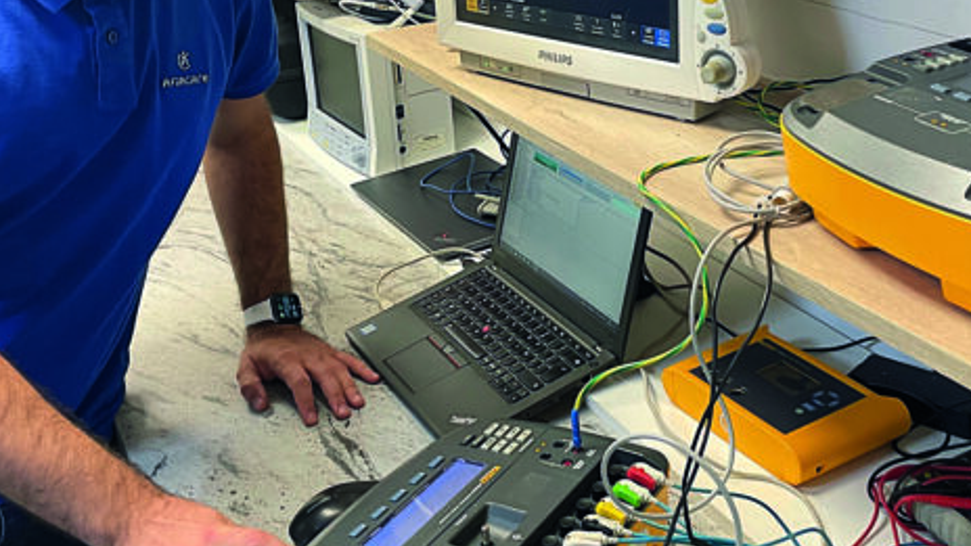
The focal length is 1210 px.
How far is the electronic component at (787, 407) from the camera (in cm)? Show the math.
Opposite edges: (661, 375), (911, 424)
Real size ≈ 26.2 cm
Apparent size = √((911 - 661)² + (424 - 375)²) = 255 px
Depth = focal length × real size / apparent size = 1210 × 26.2 / 255 = 124.3 cm
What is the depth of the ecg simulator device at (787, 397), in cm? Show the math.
Opposite edges: (662, 373), (910, 427)
Real size ≈ 26.2 cm
Apparent size = √((910 - 662)² + (427 - 373)²) = 254 px
Depth = focal length × real size / apparent size = 1210 × 26.2 / 254 = 124.8 cm
